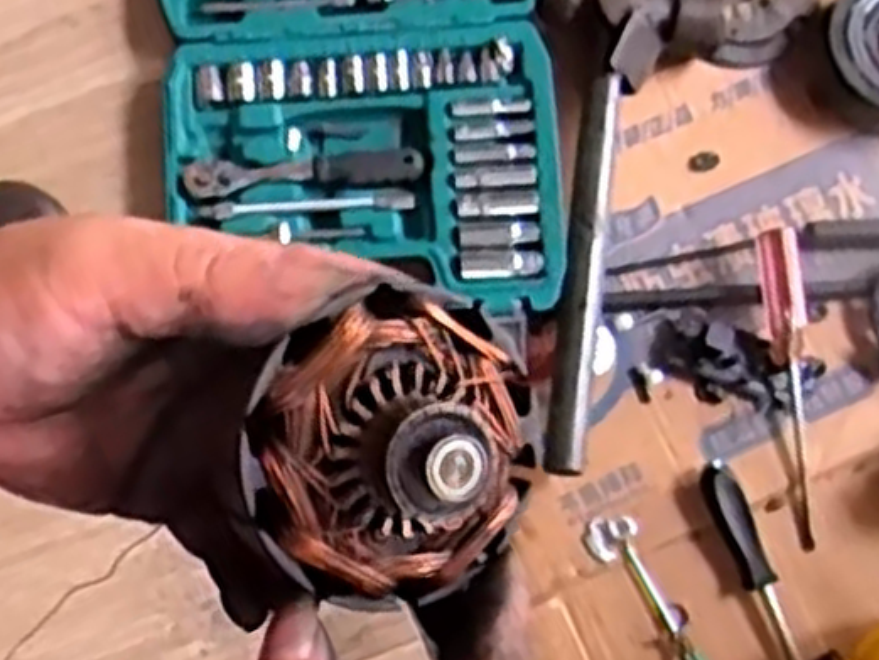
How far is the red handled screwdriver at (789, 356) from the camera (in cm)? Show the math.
Edges: (770, 228), (815, 542)
True size across the view ≈ 19.5 cm
Size in the image = √((815 - 770)² + (542 - 228)²) = 317 px
Focal length ≈ 1180 px
Distance = focal length × true size / size in the image = 1180 × 19.5 / 317 = 72.6 cm
